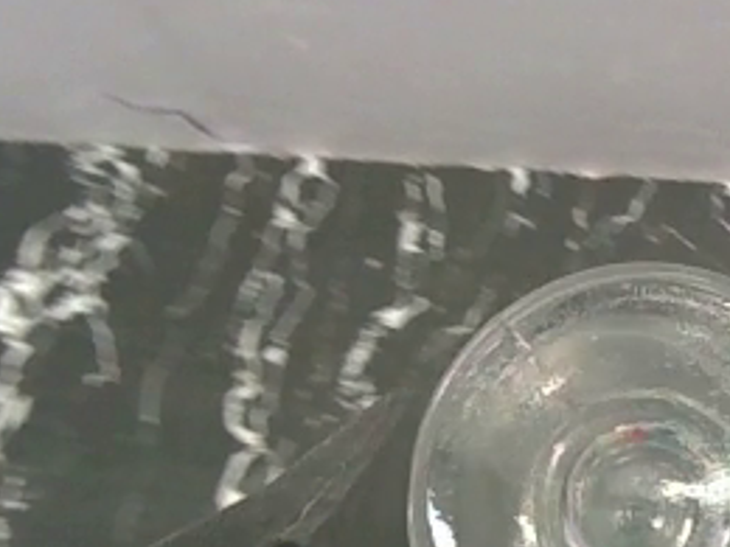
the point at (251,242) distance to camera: 605 mm
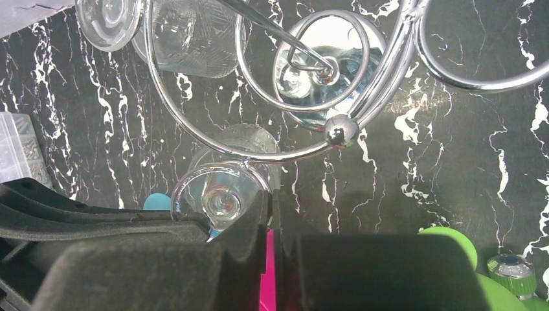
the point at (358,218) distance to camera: 365 mm
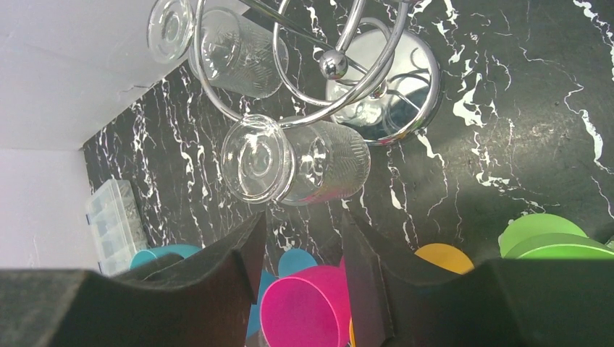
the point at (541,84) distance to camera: 309 mm
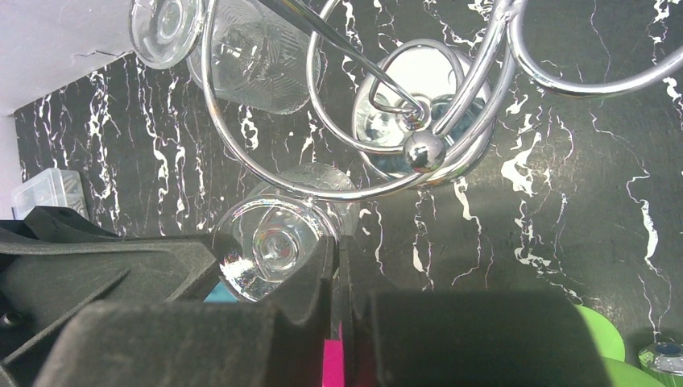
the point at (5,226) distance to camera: 157 mm
